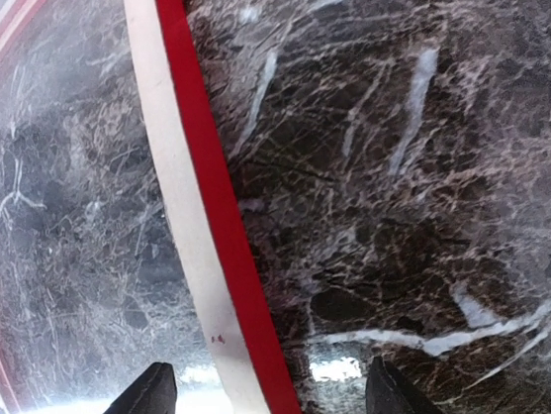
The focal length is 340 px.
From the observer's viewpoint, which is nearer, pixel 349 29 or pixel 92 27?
pixel 349 29

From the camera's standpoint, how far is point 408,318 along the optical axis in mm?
99

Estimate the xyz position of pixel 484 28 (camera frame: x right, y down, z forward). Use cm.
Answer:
(6.6, -5.6, 8.2)

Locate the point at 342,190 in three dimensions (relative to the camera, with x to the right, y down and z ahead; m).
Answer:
(0.021, -0.005, 0.105)

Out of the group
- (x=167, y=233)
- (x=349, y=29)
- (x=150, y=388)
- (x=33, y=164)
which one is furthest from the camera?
(x=33, y=164)

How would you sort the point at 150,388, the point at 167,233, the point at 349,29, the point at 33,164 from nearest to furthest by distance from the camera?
1. the point at 150,388
2. the point at 349,29
3. the point at 167,233
4. the point at 33,164

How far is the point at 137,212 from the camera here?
140 mm

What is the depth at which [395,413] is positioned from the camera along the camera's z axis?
2.79 inches

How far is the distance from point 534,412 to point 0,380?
0.461 metres

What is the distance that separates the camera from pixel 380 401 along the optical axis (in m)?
0.082

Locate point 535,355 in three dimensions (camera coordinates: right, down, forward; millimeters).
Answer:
(86, 48, 81)

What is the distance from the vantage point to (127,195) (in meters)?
0.142

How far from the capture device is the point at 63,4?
162 mm

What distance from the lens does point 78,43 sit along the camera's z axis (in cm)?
15.4

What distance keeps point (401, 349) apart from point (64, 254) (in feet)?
0.581

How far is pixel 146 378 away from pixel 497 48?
0.140m

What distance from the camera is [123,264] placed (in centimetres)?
14.7

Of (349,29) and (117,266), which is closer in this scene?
(349,29)

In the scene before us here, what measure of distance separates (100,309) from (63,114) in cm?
11.0

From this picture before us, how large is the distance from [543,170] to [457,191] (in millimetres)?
29

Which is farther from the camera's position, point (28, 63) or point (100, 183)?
point (28, 63)

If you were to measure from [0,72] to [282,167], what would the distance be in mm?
268

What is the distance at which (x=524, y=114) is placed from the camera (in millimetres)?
81
